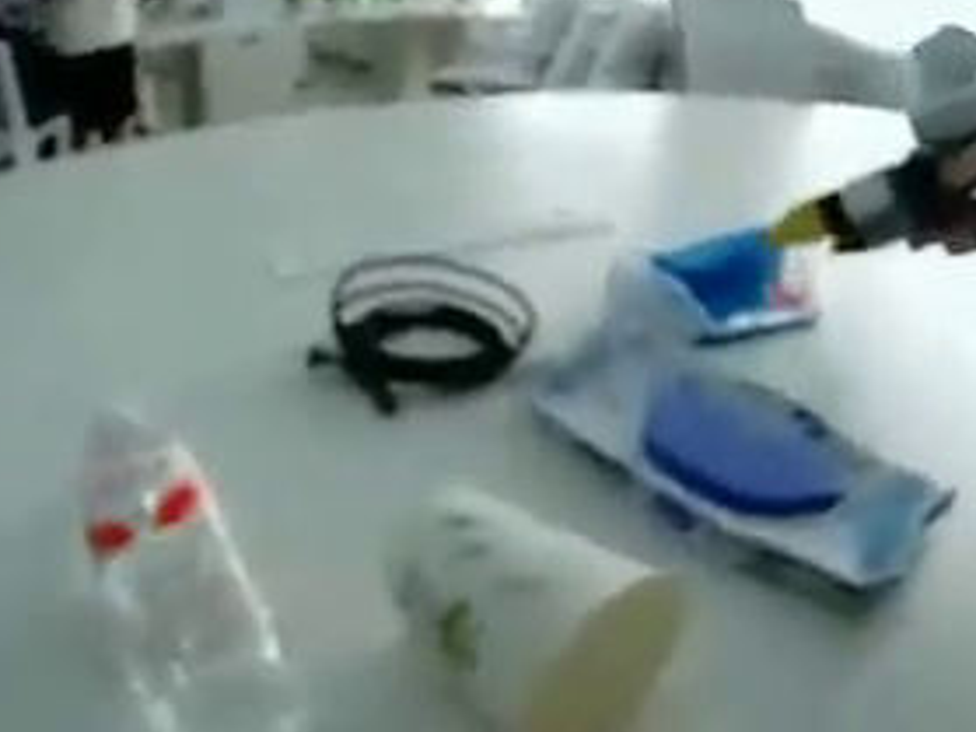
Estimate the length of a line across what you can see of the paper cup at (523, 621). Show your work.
Actual span ≈ 6.0 cm
Endpoints: (481, 721), (563, 531)
Span in pixels = √((563 − 481)² + (721 − 531)²) = 207 px
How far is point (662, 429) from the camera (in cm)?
34.7
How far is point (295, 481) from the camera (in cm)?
32.7
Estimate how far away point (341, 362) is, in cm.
39.1
